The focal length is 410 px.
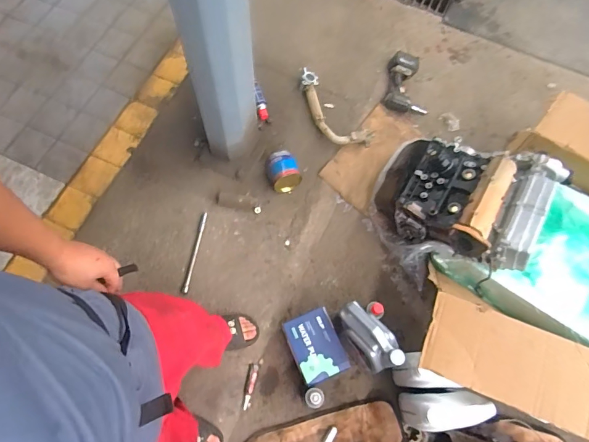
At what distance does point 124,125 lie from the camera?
5.689 ft

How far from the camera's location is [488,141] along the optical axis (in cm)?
176.5

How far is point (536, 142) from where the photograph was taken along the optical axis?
55.46 inches

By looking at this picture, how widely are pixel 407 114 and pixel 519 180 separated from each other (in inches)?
23.92

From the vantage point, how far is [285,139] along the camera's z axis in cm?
169.8

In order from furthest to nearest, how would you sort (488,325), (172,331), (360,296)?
(360,296), (488,325), (172,331)

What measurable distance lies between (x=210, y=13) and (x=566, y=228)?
1448 mm

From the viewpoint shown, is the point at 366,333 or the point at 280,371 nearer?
the point at 366,333

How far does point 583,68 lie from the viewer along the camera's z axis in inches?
75.07

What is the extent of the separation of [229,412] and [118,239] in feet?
2.60

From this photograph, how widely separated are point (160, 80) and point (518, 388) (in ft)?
5.73

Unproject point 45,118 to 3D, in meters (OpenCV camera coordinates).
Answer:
(-1.081, -0.445, 1.765)

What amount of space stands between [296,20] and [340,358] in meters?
1.55

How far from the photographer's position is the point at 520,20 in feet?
6.40

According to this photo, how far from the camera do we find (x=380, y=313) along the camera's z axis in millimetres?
1336

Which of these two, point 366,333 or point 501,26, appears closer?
point 366,333

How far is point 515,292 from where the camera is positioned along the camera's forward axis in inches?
56.63

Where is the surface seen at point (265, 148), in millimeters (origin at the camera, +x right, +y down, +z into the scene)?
(-121, -303, 1701)

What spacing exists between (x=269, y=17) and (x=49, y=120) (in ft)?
3.63

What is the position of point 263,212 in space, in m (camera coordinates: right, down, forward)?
(-0.119, -0.034, 1.571)

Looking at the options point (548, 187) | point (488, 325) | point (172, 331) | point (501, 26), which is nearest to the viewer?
point (172, 331)

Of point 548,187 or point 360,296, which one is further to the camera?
point 360,296

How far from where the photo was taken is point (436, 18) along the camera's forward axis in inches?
78.22
